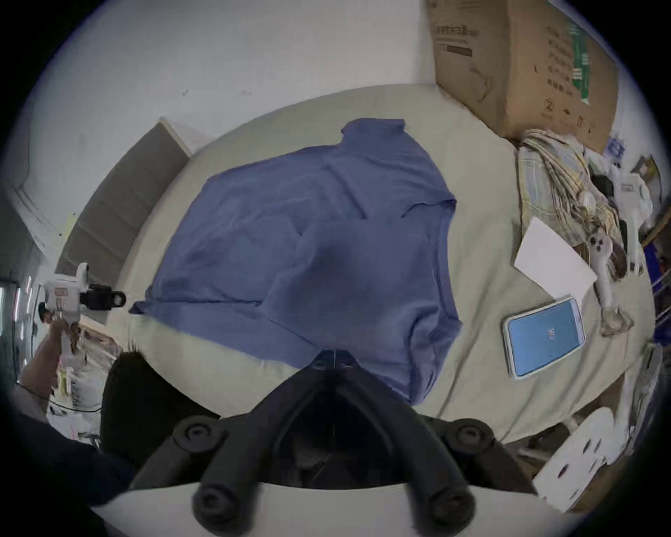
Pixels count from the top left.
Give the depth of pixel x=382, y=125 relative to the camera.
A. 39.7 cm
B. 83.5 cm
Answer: A. 39.7 cm
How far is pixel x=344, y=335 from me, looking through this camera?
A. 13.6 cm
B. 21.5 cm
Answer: B. 21.5 cm
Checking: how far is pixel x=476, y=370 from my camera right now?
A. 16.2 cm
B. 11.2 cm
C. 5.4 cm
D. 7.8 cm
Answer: A. 16.2 cm
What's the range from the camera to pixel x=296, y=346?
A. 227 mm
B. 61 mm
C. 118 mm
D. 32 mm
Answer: A. 227 mm
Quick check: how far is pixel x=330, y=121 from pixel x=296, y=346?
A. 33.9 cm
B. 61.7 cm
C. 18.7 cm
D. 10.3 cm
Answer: B. 61.7 cm
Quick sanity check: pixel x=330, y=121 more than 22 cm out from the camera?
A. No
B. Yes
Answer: B. Yes
